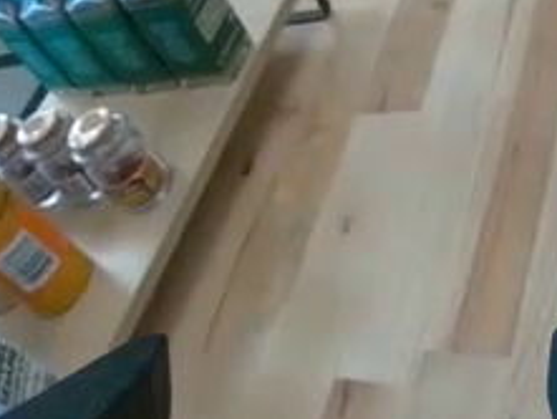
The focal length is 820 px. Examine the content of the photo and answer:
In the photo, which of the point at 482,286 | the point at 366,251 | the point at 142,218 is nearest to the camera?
the point at 482,286

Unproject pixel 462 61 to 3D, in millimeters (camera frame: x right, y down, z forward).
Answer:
(115, -92, 513)

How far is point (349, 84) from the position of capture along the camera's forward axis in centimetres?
55.1

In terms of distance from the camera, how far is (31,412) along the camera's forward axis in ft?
0.260

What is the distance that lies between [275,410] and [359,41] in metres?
0.276

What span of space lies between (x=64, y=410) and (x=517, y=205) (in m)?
0.378

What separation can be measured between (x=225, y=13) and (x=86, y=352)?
0.231m

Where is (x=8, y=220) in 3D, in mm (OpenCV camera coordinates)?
(-145, 6, 438)

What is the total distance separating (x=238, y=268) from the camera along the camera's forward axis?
495 mm

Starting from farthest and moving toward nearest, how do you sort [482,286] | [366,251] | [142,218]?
[142,218] > [366,251] > [482,286]

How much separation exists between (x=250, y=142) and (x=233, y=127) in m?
0.039

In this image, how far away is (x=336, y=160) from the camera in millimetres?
513

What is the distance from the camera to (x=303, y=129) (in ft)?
1.794

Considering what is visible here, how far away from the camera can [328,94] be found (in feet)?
1.824

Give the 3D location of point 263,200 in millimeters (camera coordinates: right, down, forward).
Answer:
(-10, -5, 522)

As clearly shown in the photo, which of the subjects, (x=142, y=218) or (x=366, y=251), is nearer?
(x=366, y=251)

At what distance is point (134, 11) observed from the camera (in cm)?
50.4

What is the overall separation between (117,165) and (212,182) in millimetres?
98

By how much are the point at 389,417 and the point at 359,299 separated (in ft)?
0.240

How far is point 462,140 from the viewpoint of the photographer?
1.555ft

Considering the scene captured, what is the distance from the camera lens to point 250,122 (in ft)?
1.894

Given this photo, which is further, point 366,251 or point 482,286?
point 366,251
